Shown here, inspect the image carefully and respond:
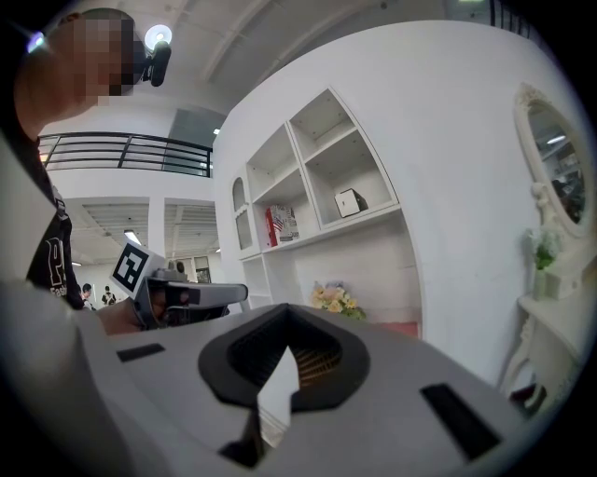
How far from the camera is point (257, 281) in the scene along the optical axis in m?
1.008

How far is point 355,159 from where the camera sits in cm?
60.5

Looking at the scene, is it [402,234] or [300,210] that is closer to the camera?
[402,234]

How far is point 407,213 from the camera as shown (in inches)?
13.58

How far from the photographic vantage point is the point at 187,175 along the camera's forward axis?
179.0 cm

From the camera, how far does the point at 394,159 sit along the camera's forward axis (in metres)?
0.525

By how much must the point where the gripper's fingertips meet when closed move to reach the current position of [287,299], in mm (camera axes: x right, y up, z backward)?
(-29, -337, -742)

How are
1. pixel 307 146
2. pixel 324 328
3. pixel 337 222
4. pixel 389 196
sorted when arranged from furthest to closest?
pixel 307 146
pixel 389 196
pixel 337 222
pixel 324 328

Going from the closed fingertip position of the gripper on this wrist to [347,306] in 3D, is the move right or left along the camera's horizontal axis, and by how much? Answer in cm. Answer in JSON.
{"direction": "right", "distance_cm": 18.8}

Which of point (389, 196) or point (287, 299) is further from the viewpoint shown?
point (287, 299)

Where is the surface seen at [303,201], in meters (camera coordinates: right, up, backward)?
(0.066, 0.235, -0.898)

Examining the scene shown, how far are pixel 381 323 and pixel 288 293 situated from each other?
0.561 metres

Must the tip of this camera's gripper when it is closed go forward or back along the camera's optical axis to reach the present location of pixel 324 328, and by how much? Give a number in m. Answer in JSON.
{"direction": "back", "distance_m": 0.033}

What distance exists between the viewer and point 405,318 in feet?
1.673

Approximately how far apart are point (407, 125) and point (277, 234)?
89.7 cm

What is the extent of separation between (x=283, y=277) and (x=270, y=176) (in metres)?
0.753

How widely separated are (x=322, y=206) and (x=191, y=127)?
4.457 m

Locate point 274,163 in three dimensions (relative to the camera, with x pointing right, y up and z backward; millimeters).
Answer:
(-138, 549, -967)

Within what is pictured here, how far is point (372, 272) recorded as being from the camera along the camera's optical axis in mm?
638

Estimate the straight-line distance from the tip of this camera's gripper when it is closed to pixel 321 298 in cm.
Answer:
46.4

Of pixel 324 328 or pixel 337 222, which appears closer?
pixel 324 328

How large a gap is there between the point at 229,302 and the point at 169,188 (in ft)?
7.619

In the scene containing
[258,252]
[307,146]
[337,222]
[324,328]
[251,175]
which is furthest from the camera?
[251,175]

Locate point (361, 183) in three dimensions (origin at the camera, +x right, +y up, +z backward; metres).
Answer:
(0.343, 0.272, -0.647)

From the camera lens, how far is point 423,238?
0.469 m

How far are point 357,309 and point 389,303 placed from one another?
26.9 cm

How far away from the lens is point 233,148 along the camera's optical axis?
161.2cm
